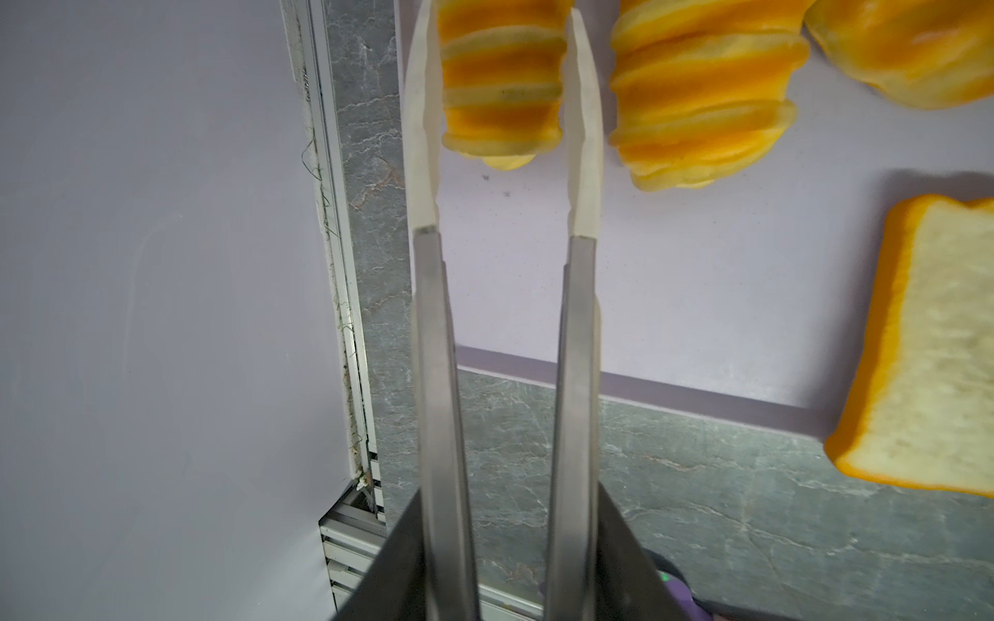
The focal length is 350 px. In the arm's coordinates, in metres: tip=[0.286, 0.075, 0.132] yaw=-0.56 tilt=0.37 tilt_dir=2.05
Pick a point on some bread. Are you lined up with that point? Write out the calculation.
Bread: pixel (912, 436)
Going straight down, the gripper lands at: (565, 338)
Gap right in the image ≈ 0.149 m
Gap up in the image ≈ -0.014 m
Image right, in the arm's axes = (cos(yaw), sin(yaw)) = (cos(-0.56), sin(-0.56)) = (0.847, -0.531)
Image up, in the arm's axes = (-sin(yaw), cos(yaw)) = (0.531, 0.847)
Move = gap right × image right + gap up × image up = 0.149 × (0.847, -0.531) + (-0.014) × (0.531, 0.847) = (0.119, -0.091) m
Target = tip + move = (0.286, 0.075) + (0.119, -0.091) = (0.405, -0.016) m
Distance to move = √(0.119² + (-0.091)²) = 0.150 m
Lined up (within 0.02 m)? 0.150 ≥ 0.02, so no
